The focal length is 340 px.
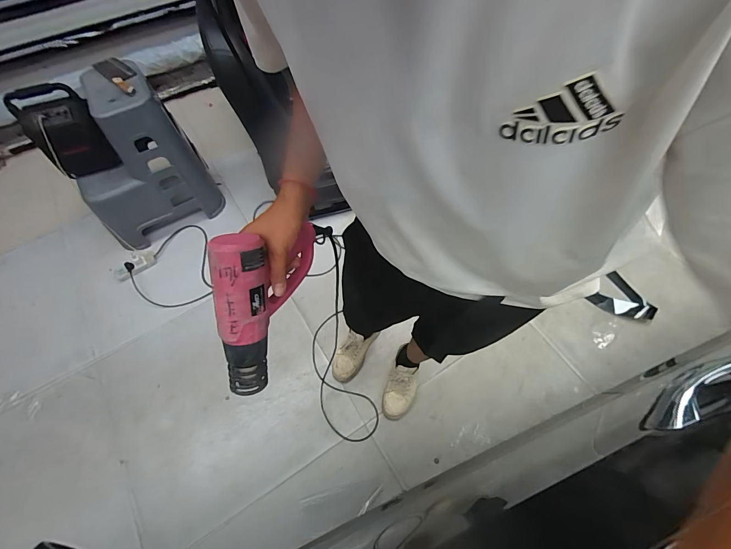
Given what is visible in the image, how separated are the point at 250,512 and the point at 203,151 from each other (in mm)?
1662

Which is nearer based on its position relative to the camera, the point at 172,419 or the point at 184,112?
the point at 172,419

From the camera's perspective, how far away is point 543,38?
143 mm

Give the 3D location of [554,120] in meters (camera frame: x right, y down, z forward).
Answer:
(0.091, -0.074, 0.164)

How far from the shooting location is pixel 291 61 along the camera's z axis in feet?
0.932

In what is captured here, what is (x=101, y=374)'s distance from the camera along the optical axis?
1.304 m

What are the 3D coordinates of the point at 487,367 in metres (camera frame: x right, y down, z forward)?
(0.480, 0.368, 1.338)

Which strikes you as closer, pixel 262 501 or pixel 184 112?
pixel 262 501

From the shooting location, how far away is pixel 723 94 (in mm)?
130

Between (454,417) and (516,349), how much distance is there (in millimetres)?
383

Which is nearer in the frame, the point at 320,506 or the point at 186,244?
the point at 320,506

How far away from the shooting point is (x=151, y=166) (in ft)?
4.309

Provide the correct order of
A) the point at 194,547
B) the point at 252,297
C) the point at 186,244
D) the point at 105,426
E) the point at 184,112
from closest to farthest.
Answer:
the point at 252,297 < the point at 194,547 < the point at 105,426 < the point at 186,244 < the point at 184,112

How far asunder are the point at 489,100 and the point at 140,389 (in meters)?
1.526

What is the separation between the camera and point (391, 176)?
10.13 inches

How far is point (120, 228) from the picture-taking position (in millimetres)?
1418

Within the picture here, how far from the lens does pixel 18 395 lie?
1.247m

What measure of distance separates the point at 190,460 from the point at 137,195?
3.446 ft

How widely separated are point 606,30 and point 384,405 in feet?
4.058

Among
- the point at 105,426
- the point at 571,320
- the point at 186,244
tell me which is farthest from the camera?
the point at 186,244

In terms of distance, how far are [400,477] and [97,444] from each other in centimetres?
106.9

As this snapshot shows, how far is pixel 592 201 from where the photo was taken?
0.208 meters

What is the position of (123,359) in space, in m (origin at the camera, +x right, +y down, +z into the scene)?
(-0.955, 0.336, 1.341)
